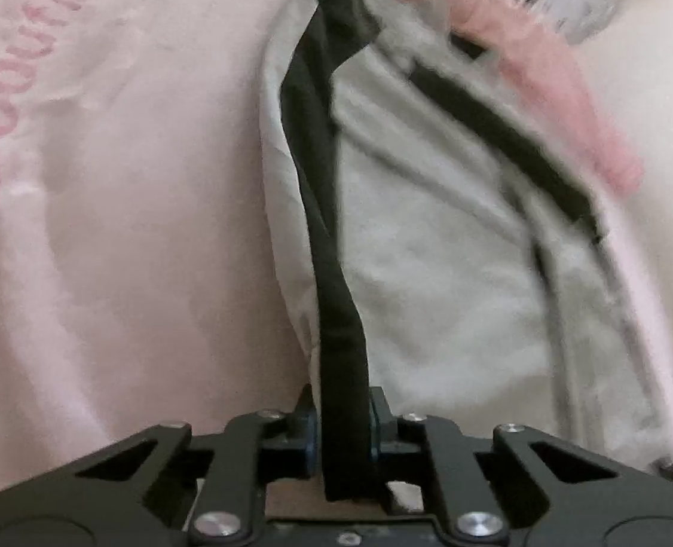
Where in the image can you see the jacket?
(436, 281)

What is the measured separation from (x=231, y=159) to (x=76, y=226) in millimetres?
96

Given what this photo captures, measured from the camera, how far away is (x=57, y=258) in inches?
5.53

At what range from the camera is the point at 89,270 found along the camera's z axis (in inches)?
5.81

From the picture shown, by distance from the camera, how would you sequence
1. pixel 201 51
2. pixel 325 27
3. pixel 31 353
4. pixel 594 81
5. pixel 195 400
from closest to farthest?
1. pixel 31 353
2. pixel 195 400
3. pixel 201 51
4. pixel 325 27
5. pixel 594 81

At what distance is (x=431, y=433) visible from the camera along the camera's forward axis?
89 mm

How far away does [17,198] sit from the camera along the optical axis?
13.7 cm

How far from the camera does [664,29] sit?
1600 millimetres

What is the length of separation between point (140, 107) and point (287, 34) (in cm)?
15.8

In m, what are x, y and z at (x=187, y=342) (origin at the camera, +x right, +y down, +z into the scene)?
(-0.057, 0.026, 0.160)

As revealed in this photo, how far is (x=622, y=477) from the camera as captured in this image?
62 millimetres

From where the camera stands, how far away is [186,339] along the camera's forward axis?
0.527 feet

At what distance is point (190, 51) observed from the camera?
0.807ft

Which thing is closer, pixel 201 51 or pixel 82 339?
pixel 82 339

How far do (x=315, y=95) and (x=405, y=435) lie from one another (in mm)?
229

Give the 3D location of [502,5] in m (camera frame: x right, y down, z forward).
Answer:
(0.403, -0.665, 0.893)

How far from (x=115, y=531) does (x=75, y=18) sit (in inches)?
10.48

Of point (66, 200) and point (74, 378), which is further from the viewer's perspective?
point (66, 200)
